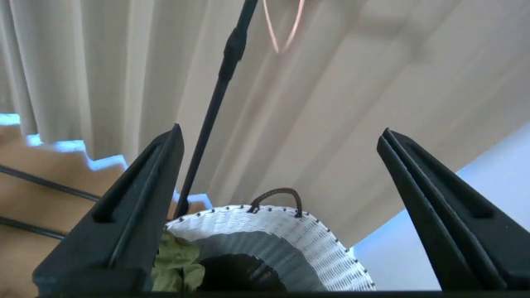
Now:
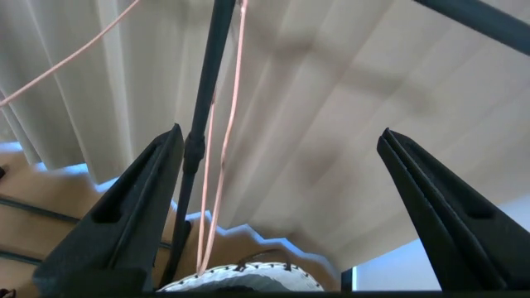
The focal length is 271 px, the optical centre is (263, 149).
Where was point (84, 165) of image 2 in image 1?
[81, 142]
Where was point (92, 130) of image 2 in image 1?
[101, 90]
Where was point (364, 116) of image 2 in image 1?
[367, 67]
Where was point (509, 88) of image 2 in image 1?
[489, 34]
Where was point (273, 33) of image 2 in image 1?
out of view
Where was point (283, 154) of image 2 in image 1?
[290, 114]
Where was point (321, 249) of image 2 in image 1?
hidden
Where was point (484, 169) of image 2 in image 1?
[472, 121]
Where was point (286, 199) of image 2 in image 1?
[287, 175]
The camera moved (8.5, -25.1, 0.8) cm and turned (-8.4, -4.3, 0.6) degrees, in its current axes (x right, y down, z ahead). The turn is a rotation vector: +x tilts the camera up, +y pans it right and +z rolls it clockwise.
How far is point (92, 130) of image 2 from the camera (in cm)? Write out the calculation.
Same point in image 1: (101, 90)
Lens distortion: small
Without the rotation = (101, 90) rotated by (8.4, 4.3, -0.6) degrees = (121, 52)
Parallax in y = 52 - 130 = -78 px
Pixels from centre = 52 - 149 = -97 px
Depth = (focal length · move down - pixels from centre · move ahead) / parallax = (271 · (-25.1) - (-97) · 0.8) / (-78) = (-6802.1 - (-77.6)) / (-78) = -6724.5 / (-78) = 86.2 cm
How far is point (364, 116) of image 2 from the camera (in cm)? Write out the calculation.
Same point in image 1: (367, 67)
Lens distortion: small
Without the rotation = (367, 67) rotated by (8.4, 4.3, -0.6) degrees = (397, 16)
Parallax in y = 16 - 116 = -100 px
Pixels from centre = 16 - 149 = -133 px
Depth = (focal length · move down - pixels from centre · move ahead) / parallax = (271 · (-25.1) - (-133) · 0.8) / (-100) = (-6802.1 - (-106.4)) / (-100) = -6695.7 / (-100) = 67.0 cm
